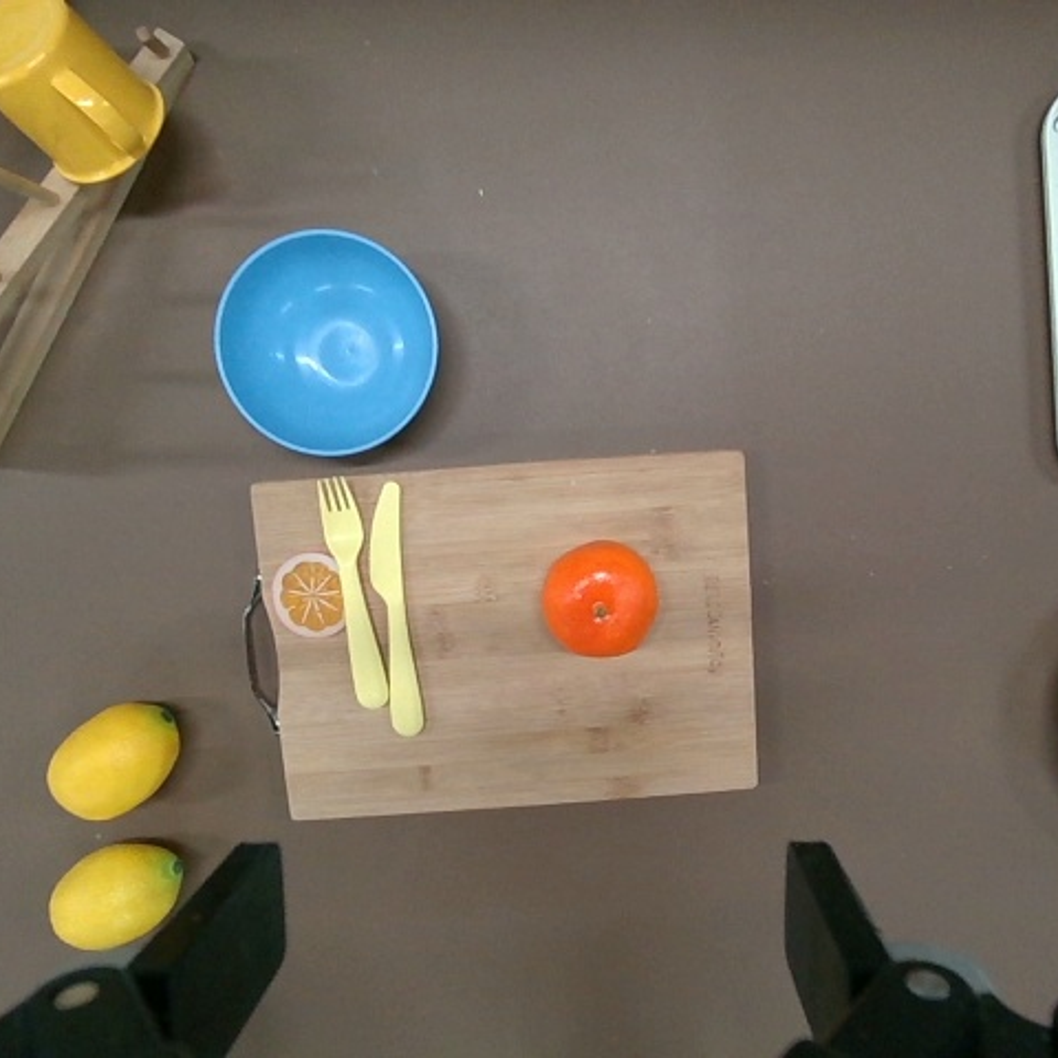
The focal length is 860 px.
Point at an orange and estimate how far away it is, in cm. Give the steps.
Position in the image: (600, 585)
Opposite edges: (543, 598), (657, 598)
Apparent span = 657 - 543 = 114 px
True span ≈ 7.1 cm
Depth = focal length · true span / apparent span = 860 · 7.1 / 114 = 53.6 cm
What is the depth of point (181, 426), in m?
0.572
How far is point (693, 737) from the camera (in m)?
0.592
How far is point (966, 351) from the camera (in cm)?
57.7
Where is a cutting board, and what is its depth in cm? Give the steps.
Position in the image: (532, 726)
Opposite edges: (276, 651), (751, 619)
Apparent span = √((751 - 276)² + (651 - 619)²) = 476 px
True span ≈ 32.3 cm
Depth = focal length · true span / apparent span = 860 · 32.3 / 476 = 58.4 cm
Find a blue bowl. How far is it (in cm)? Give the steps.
Position in the image: (327, 329)
Opposite edges: (326, 230), (326, 455)
Apparent span = 455 - 230 = 225 px
True span ≈ 13.6 cm
Depth = focal length · true span / apparent span = 860 · 13.6 / 225 = 52.0 cm
